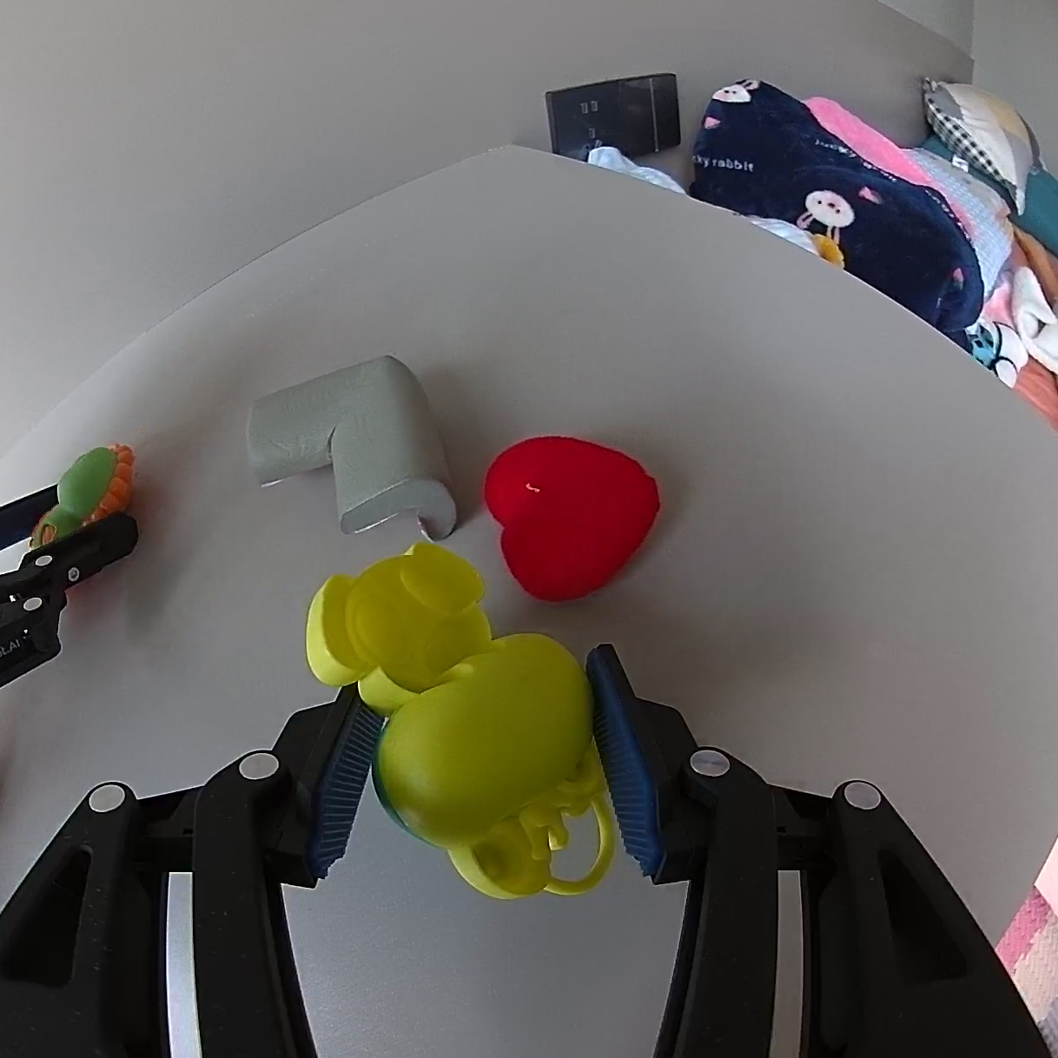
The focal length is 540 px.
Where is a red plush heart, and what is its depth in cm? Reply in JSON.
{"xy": [573, 525], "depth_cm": 13.4}
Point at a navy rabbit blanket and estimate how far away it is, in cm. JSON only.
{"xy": [834, 208], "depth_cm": 30.3}
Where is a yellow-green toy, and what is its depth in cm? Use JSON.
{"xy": [478, 729], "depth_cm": 9.1}
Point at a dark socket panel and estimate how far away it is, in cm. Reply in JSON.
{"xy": [612, 112], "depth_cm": 36.5}
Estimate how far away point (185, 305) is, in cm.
29.4
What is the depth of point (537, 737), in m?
0.093
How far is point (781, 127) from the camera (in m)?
0.321
